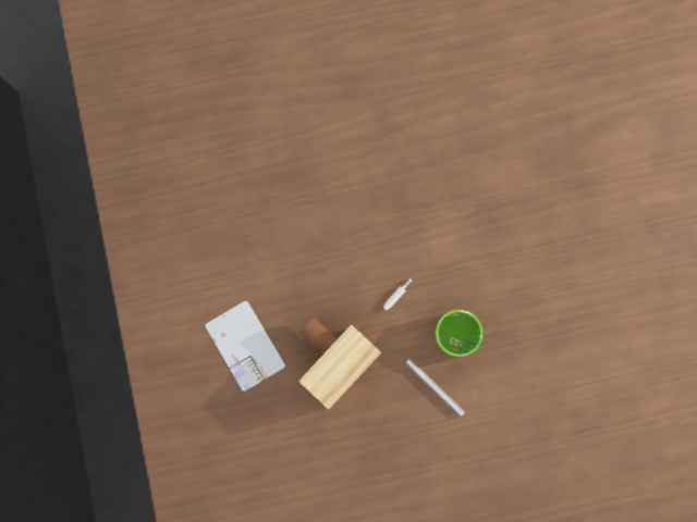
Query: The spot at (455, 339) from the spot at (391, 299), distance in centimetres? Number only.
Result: 8.3
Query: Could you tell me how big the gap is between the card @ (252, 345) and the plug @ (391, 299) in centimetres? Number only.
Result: 12.5
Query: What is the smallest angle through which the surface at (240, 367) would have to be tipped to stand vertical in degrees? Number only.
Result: 90
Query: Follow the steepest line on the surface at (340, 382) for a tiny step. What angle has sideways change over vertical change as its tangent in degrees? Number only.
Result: 90
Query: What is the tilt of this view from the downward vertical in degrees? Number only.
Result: 8
